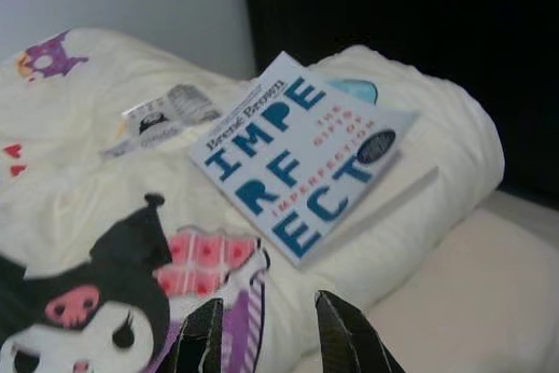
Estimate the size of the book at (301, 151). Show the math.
Real span: about 14.8 cm
Edges: (243, 212), (355, 95)
Span in the image = sqrt((355 - 243)^2 + (212 - 95)^2) = 162 px
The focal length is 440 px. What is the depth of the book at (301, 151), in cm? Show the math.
Distance = focal length * real span / span in the image = 440 * 14.8 / 162 = 40.2 cm
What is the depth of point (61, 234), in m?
0.378
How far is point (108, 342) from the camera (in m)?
0.297
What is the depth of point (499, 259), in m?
0.399
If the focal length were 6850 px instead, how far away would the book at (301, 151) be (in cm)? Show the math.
Distance = focal length * real span / span in the image = 6850 * 14.8 / 162 = 625.8 cm
